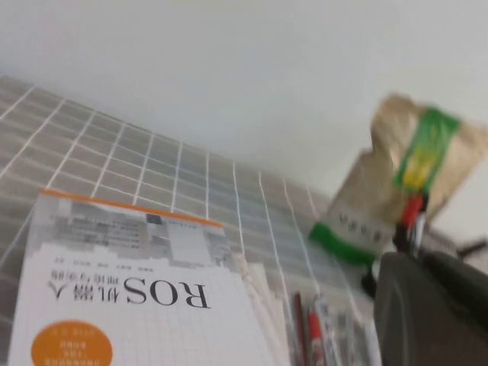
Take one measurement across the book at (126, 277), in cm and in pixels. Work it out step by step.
True size ~ 18.8 cm
Endpoints: (20, 277), (241, 277)
Apparent size = 241 - 20 = 221 px
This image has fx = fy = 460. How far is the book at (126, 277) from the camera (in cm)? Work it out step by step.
Depth = focal length * true size / apparent size = 460 * 18.8 / 221 = 39.1 cm
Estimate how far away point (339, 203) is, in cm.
64.4
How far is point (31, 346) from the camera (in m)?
0.301
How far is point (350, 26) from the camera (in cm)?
71.0
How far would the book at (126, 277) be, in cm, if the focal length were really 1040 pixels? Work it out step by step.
Depth = focal length * true size / apparent size = 1040 * 18.8 / 221 = 88.5 cm
